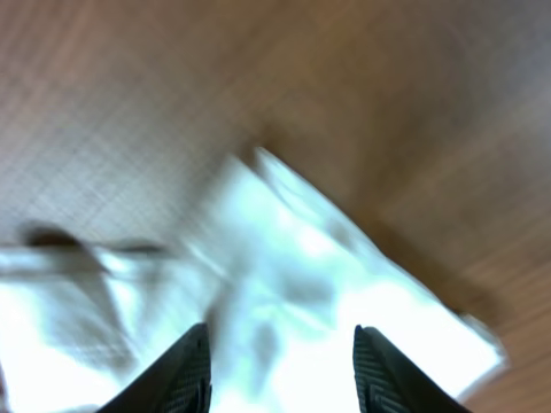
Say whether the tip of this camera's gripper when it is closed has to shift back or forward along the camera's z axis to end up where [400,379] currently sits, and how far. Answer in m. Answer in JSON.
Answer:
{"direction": "back", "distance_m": 0.031}

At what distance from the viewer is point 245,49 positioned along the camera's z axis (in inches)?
3.64

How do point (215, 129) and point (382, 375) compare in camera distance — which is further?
point (215, 129)

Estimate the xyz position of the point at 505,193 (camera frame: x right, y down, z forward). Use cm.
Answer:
(6.3, -0.4, 9.9)

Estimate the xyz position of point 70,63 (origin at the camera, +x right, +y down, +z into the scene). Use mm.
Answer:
(-54, -38, 99)

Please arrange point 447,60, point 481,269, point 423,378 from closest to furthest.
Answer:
point 423,378 → point 447,60 → point 481,269

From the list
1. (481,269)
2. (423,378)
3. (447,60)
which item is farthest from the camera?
(481,269)

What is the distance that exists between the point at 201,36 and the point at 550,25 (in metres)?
0.08

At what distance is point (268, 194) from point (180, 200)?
0.086 ft

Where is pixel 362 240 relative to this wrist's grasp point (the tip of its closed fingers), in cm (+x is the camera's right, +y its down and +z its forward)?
(2.2, -2.4, 1.6)

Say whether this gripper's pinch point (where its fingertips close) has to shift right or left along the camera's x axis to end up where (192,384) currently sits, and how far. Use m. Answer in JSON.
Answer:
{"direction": "left", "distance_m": 0.020}

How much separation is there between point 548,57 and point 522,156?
0.02 meters

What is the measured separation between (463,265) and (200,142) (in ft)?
0.28

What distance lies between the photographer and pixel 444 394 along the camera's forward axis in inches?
2.33

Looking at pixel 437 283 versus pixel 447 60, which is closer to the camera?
pixel 447 60

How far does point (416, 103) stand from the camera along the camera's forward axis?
92mm

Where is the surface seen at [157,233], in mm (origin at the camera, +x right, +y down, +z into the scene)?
(-37, 8, 119)

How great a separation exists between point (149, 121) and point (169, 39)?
0.073ft

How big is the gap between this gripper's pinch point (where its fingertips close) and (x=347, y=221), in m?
0.04

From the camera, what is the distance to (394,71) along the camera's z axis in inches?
3.54

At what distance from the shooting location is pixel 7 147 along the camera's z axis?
11.3 cm

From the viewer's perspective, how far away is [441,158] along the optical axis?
0.10m

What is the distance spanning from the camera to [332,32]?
88mm

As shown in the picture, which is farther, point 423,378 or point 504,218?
point 504,218

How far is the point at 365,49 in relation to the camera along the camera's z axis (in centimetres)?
8.9

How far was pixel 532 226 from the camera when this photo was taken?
102mm

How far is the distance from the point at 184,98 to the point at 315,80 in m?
0.04
